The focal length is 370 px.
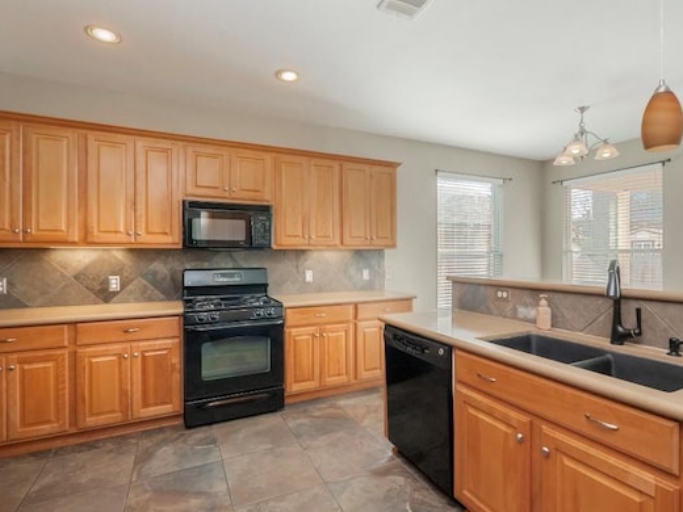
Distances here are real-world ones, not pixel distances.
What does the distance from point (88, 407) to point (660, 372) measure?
341 centimetres

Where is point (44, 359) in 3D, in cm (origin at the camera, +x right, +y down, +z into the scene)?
(-201, 70, 259)

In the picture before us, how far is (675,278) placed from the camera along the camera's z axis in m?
4.00

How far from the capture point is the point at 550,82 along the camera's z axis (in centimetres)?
305

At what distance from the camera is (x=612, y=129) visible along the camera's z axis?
4.13m

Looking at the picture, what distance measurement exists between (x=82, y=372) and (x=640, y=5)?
4.21 m

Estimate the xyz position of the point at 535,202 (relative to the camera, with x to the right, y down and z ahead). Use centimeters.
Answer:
(288, -78, 548)

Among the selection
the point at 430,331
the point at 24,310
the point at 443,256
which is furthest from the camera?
the point at 443,256

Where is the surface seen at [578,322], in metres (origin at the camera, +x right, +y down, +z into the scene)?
(1.27, 0.36, 1.95)

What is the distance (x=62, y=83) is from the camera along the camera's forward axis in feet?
10.3

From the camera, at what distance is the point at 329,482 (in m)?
2.21

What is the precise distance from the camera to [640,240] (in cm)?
432

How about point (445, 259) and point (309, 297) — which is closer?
point (309, 297)

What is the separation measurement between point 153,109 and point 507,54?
296 centimetres

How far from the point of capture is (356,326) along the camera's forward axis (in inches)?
141

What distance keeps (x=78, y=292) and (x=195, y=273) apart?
0.92m

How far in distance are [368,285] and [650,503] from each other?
10.9 ft

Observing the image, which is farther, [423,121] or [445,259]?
[445,259]

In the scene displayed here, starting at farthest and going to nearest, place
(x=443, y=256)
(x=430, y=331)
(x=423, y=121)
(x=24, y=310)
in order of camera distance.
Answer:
(x=443, y=256)
(x=423, y=121)
(x=24, y=310)
(x=430, y=331)

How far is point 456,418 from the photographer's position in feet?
6.18

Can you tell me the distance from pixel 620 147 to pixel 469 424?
4500 millimetres

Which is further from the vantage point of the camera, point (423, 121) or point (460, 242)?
point (460, 242)

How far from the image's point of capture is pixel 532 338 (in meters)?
2.04
